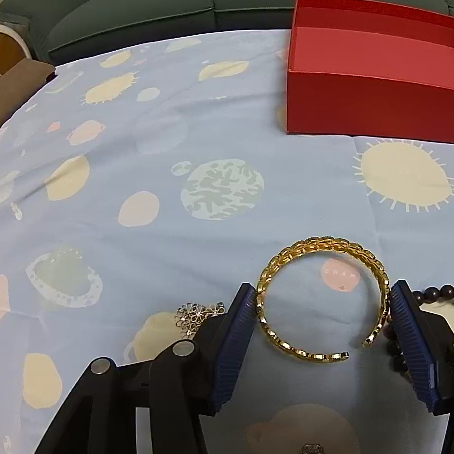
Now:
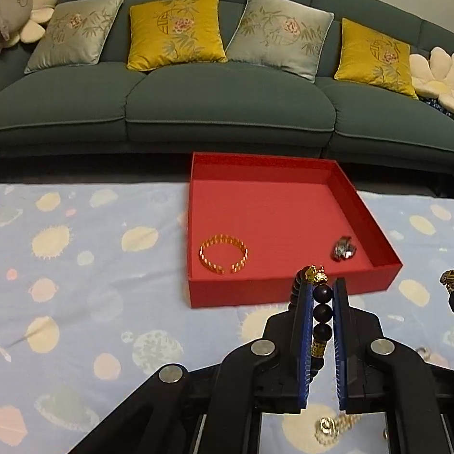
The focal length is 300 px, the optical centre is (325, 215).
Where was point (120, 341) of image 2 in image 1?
[169, 174]
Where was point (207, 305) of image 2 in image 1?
[310, 131]
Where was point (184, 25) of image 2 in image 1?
out of view
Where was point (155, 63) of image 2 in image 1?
out of view
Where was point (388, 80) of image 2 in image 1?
out of view
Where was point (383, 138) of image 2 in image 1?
out of view
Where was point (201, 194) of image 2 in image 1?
[307, 36]
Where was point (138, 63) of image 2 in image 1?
out of view
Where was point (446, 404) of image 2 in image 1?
on the gripper
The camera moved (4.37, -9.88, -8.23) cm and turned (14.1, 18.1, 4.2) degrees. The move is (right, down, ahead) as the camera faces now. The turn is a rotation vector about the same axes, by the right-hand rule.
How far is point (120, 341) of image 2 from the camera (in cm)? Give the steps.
Match in image 1: (169, 174)
Lens distortion: too large to triangulate
Depth by eye ≈ 21.7 cm
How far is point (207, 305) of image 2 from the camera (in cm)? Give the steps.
Match in image 1: (310, 131)
Lens distortion: too large to triangulate
Depth by eye ≈ 27.8 cm
